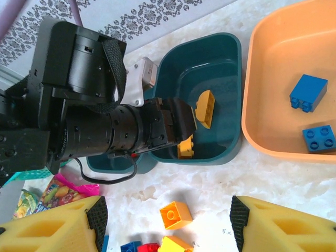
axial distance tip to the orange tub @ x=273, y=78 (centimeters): 28.4
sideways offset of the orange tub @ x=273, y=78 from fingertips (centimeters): 18.1 to the right
